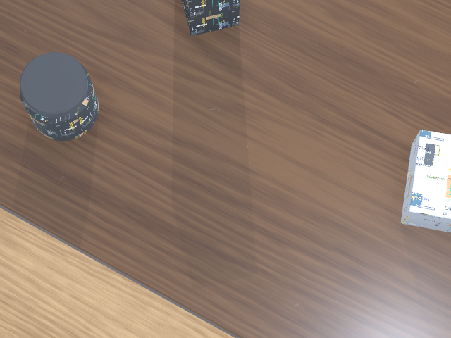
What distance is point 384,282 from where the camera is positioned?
3.887 ft

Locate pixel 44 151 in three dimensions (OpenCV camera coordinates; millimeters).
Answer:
(-227, -22, 1232)

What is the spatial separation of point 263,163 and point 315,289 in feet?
0.56

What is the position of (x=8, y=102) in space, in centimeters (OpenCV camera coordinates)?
(-27.7, -8.5, 125.1)

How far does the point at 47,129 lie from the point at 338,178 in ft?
1.19

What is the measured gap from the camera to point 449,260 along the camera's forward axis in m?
1.19

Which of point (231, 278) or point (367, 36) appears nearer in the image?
point (231, 278)

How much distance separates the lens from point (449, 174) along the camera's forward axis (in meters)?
1.16

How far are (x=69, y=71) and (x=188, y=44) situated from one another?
0.18 m

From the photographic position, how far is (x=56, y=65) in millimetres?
1163

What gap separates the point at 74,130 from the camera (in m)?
1.20

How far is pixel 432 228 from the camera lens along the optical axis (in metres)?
1.20

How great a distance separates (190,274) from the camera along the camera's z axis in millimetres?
1187

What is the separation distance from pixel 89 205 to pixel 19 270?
927 mm

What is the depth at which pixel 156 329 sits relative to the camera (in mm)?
2047

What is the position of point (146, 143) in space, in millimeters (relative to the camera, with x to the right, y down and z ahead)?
(-100, -32, 1235)

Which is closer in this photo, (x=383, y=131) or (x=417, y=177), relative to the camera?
(x=417, y=177)

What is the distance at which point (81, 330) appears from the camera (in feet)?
6.71

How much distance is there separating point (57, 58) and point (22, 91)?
0.06 m

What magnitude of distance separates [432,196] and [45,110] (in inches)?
18.25

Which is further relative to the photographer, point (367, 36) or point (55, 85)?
point (367, 36)
